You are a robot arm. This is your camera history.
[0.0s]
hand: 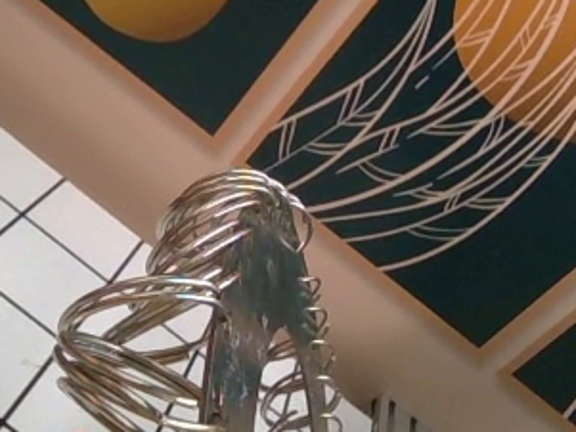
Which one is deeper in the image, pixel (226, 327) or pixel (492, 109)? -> Pixel (492, 109)
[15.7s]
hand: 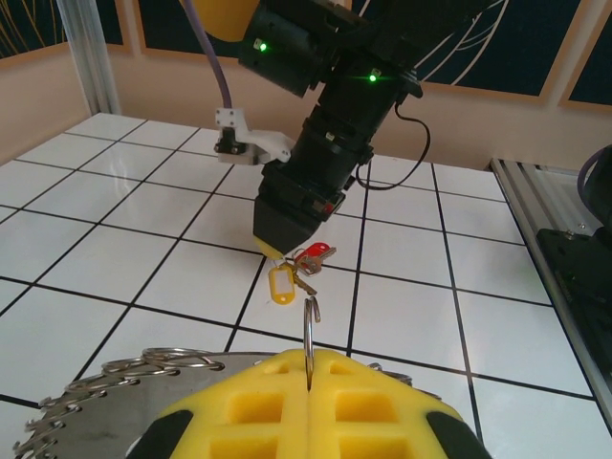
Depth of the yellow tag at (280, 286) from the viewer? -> Approximately 0.374 m
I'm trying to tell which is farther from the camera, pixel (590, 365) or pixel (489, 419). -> Pixel (590, 365)
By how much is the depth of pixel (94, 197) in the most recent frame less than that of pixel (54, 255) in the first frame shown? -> 0.173 m
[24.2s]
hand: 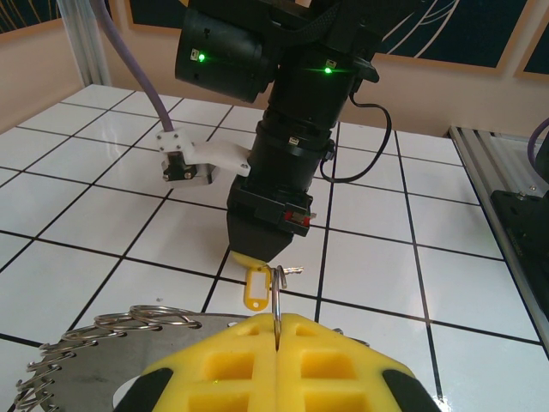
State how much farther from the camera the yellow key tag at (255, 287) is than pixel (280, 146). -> Approximately 0.069 m
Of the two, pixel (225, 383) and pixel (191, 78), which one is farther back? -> Pixel (191, 78)
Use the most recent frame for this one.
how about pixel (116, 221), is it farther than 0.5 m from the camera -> No
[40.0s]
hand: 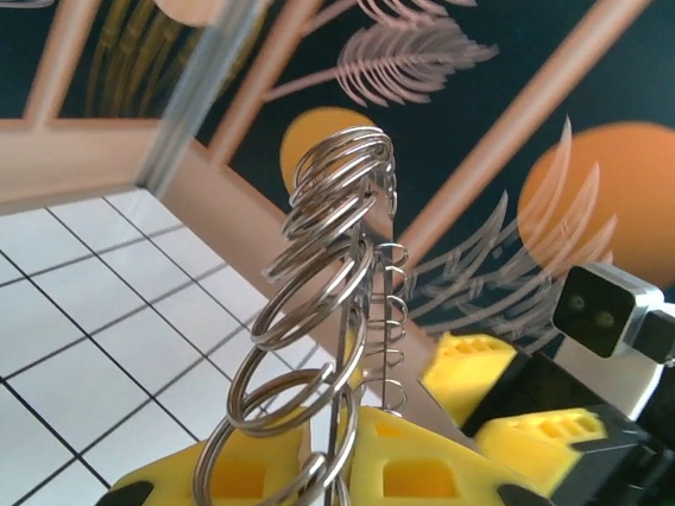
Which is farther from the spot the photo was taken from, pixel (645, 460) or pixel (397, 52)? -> Pixel (397, 52)
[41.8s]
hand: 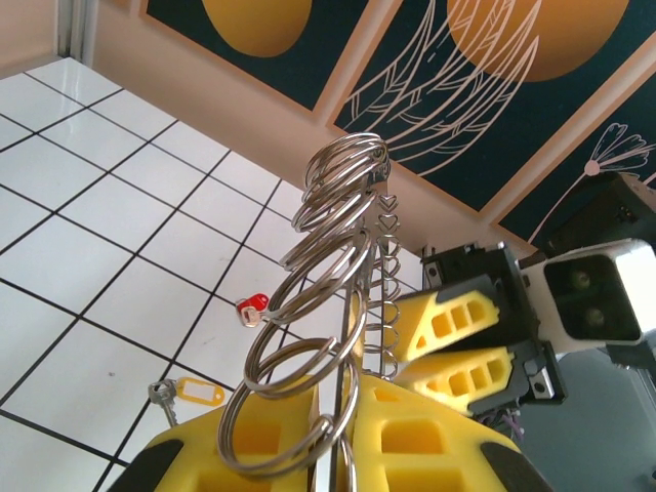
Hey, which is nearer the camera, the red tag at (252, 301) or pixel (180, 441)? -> Pixel (180, 441)
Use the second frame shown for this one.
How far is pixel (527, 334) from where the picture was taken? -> Approximately 0.349 m
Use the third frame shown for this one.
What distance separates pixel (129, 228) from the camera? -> Approximately 0.373 m
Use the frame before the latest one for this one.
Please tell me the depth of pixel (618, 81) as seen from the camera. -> Approximately 0.591 m
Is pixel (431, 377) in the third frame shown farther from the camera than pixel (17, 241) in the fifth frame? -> No
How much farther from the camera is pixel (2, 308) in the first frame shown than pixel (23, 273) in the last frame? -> 0.164 m
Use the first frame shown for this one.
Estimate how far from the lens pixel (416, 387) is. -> Approximately 0.837 m
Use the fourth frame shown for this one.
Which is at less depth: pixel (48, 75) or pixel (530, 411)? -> Pixel (530, 411)
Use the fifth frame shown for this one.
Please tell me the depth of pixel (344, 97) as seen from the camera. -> Approximately 0.670 m
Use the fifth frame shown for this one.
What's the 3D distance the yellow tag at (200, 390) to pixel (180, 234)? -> Approximately 0.211 m
